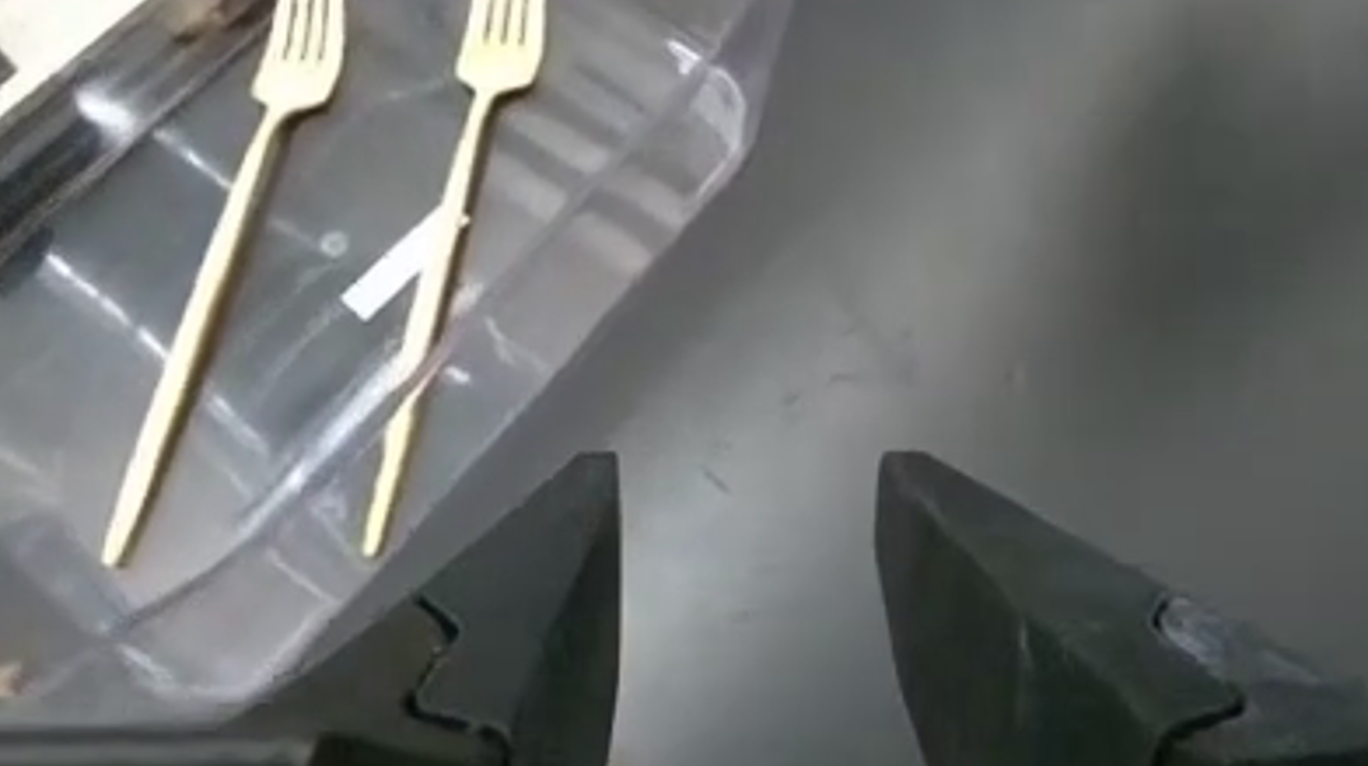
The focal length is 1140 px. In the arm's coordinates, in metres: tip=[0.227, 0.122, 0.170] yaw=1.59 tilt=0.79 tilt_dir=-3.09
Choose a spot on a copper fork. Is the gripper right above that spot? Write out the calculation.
Copper fork: pixel (299, 71)
Spot straight below the gripper: (724, 707)
Gap right in the picture ≈ -0.123 m
Gap up in the picture ≈ 0.181 m
Picture right, in the arm's axes = (cos(yaw), sin(yaw)) = (cos(1.59), sin(1.59)) = (-0.019, 1.000)
Picture up, in the arm's axes = (-sin(yaw), cos(yaw)) = (-1.000, -0.019)
Move = gap right × picture right + gap up × picture up = -0.123 × (-0.019, 1.000) + 0.181 × (-1.000, -0.019) = (-0.179, -0.126) m
New position = tip + move = (0.227, 0.122) + (-0.179, -0.126) = (0.048, -0.004) m
Length of the move = √((-0.179)² + (-0.126)²) = 0.219 m
Lined up (within 0.02 m)? 0.219 ≥ 0.02, so no
